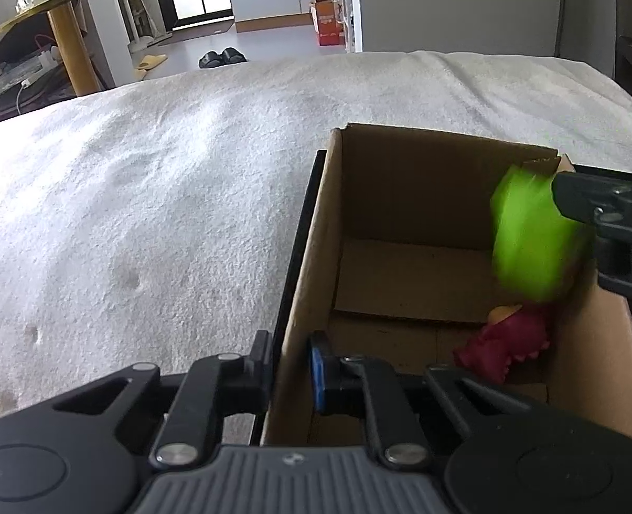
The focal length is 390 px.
<question>Please verify whether the lens is less than 9.6 in from point x=255, y=114.</question>
<answer>No.</answer>
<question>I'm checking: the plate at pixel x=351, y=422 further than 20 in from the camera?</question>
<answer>The camera can't see the plate from here.</answer>
<question>Point to the red plush-like toy.</question>
<answer>x=507, y=343</answer>
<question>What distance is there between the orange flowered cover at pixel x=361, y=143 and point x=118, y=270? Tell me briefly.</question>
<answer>I can't spot any orange flowered cover.</answer>
<question>The cardboard box at pixel x=407, y=191: more than 4 in from the lens or not?</question>
<answer>Yes.</answer>
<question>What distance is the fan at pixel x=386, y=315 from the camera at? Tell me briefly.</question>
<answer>I can't tell, because I don't see any fan.</answer>
